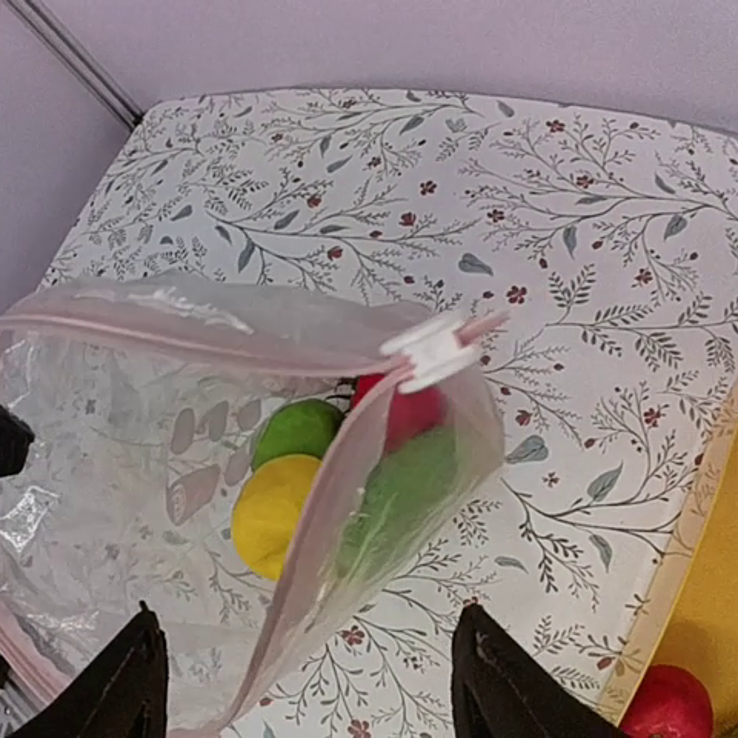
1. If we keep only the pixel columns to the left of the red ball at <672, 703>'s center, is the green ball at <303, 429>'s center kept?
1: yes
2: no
1
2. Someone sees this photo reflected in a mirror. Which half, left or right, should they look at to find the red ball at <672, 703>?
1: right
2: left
2
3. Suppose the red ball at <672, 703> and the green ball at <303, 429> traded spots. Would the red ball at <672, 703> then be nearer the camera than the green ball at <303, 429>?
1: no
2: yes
1
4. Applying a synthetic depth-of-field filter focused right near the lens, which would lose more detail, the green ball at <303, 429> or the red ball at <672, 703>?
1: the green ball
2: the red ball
1
